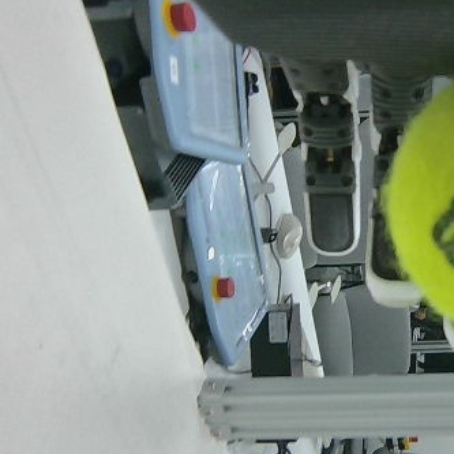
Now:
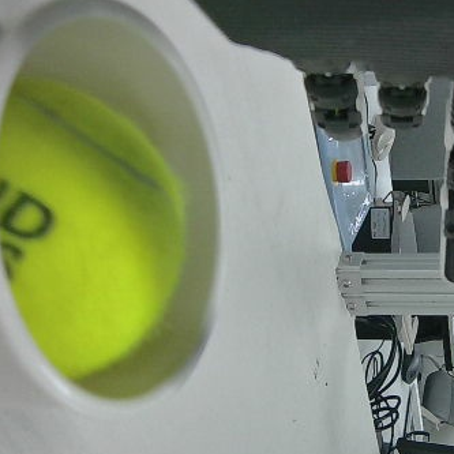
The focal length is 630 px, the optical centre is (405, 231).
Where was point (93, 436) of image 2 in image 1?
out of view
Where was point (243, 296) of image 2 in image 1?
out of view
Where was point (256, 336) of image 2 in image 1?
out of view
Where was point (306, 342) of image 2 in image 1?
out of view
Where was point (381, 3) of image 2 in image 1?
on the gripper
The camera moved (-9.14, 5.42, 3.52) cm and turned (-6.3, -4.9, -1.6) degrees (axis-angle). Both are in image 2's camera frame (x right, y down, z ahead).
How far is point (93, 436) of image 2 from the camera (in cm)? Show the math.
Same point in image 1: out of view, so can't triangulate
Estimated depth ≈ 26.3 cm
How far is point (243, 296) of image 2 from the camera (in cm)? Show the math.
Same point in image 1: out of view, so can't triangulate
Estimated depth ≈ 41.8 cm
